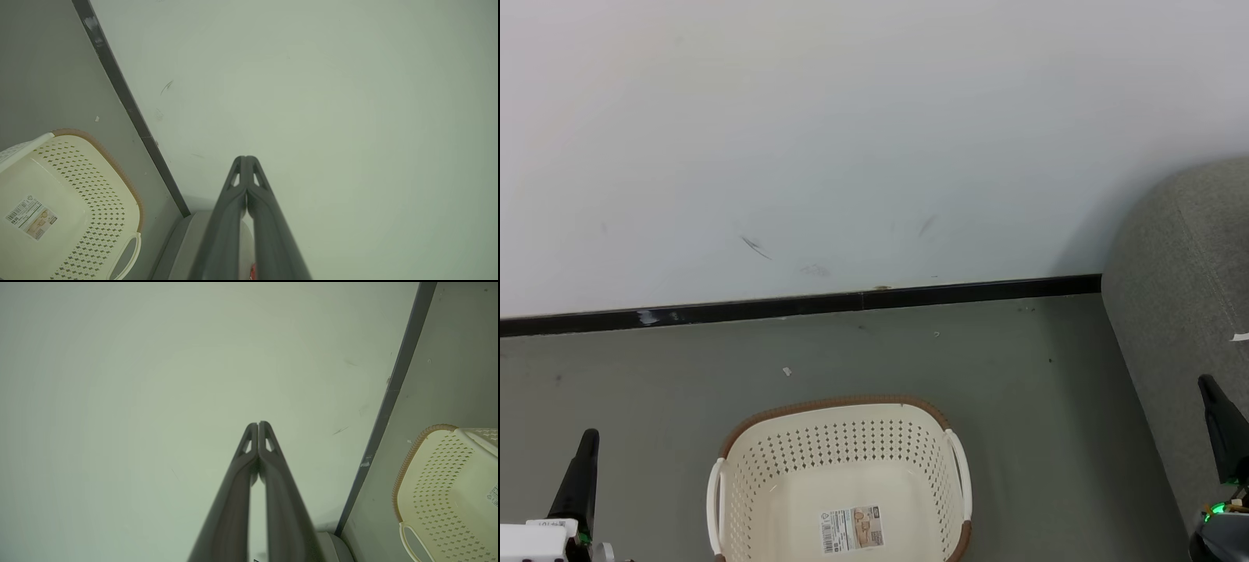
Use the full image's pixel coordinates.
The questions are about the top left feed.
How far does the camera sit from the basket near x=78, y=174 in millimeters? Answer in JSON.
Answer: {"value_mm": 393}
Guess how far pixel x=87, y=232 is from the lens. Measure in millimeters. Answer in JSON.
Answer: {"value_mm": 415}
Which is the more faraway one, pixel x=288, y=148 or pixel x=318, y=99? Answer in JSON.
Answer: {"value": "pixel x=288, y=148"}
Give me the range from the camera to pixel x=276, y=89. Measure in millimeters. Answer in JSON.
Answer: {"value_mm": 522}
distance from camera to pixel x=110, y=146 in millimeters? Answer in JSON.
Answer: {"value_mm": 554}
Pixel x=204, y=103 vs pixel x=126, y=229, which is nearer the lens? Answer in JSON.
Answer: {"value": "pixel x=126, y=229"}
